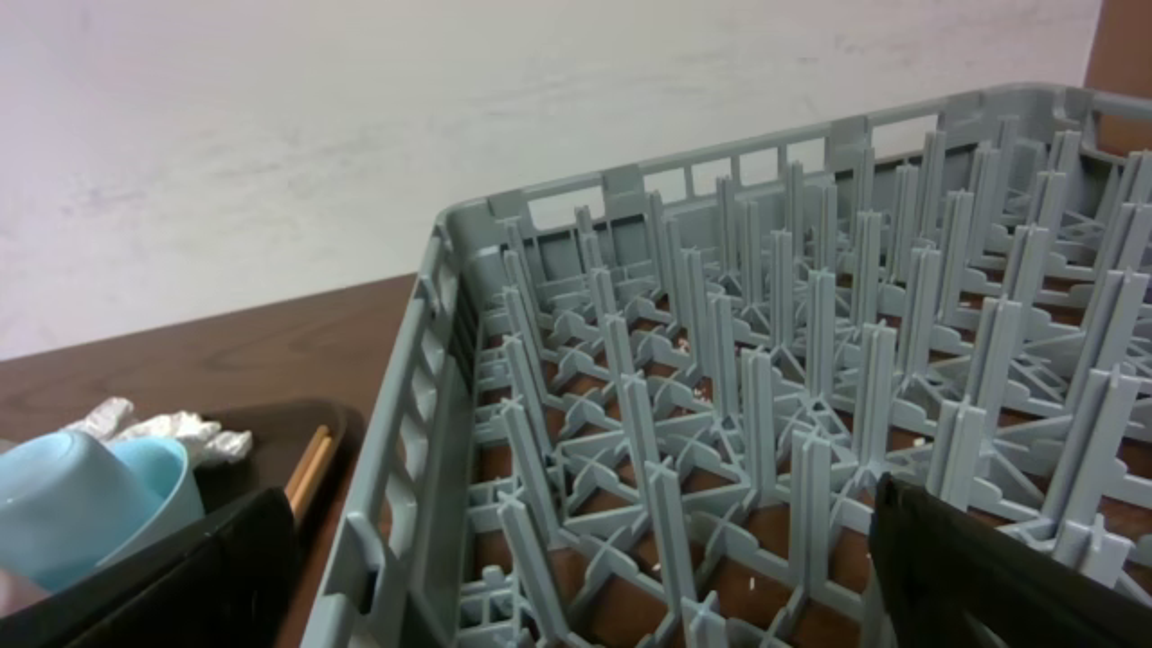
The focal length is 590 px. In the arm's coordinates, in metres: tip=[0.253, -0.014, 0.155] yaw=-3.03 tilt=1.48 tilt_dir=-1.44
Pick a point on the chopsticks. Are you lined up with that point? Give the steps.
Chopsticks: at (310, 470)
Where the gripper would land, going straight down: below the picture
Gap right in the picture ≈ -0.198 m
Gap up in the picture ≈ 0.200 m
Picture right, in the arm's axes = (cos(yaw), sin(yaw)) = (cos(-3.03), sin(-3.03)) = (-0.994, -0.111)
Picture up, in the arm's axes = (-sin(yaw), cos(yaw)) = (0.111, -0.994)
Move = gap right · picture right + gap up · picture up = -0.198 · (-0.994, -0.111) + 0.200 · (0.111, -0.994) = (0.219, -0.177) m
Target = tip + move = (0.253, -0.014) + (0.219, -0.177) = (0.472, -0.191) m
Length of the move = √(0.219² + (-0.177)²) = 0.282 m
Lined up (within 0.02 m)? 0.282 ≥ 0.02, so no
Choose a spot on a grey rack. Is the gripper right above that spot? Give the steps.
Grey rack: at (722, 360)
Where the gripper would land, going straight down: below the picture
Gap right in the picture ≈ 0.056 m
Gap up in the picture ≈ 0.189 m
Picture right, in the arm's axes = (cos(yaw), sin(yaw)) = (cos(-3.03), sin(-3.03)) = (-0.994, -0.111)
Picture up, in the arm's axes = (-sin(yaw), cos(yaw)) = (0.111, -0.994)
Move = gap right · picture right + gap up · picture up = 0.056 · (-0.994, -0.111) + 0.189 · (0.111, -0.994) = (-0.035, -0.194) m
Target = tip + move = (0.253, -0.014) + (-0.035, -0.194) = (0.218, -0.208) m
Length of the move = √((-0.035)² + (-0.194)²) = 0.197 m
Lined up (within 0.02 m)? 0.197 ≥ 0.02, so no
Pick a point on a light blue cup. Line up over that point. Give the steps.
Light blue cup: at (81, 495)
Where the gripper would land, going straight down: below the picture
Gap right in the picture ≈ -0.258 m
Gap up in the picture ≈ 0.133 m
Picture right, in the arm's axes = (cos(yaw), sin(yaw)) = (cos(-3.03), sin(-3.03)) = (-0.994, -0.111)
Picture up, in the arm's axes = (-sin(yaw), cos(yaw)) = (0.111, -0.994)
Move = gap right · picture right + gap up · picture up = -0.258 · (-0.994, -0.111) + 0.133 · (0.111, -0.994) = (0.271, -0.104) m
Target = tip + move = (0.253, -0.014) + (0.271, -0.104) = (0.524, -0.118) m
Length of the move = √(0.271² + (-0.104)²) = 0.290 m
Already lined up (within 0.02 m)? 0.290 ≥ 0.02, so no
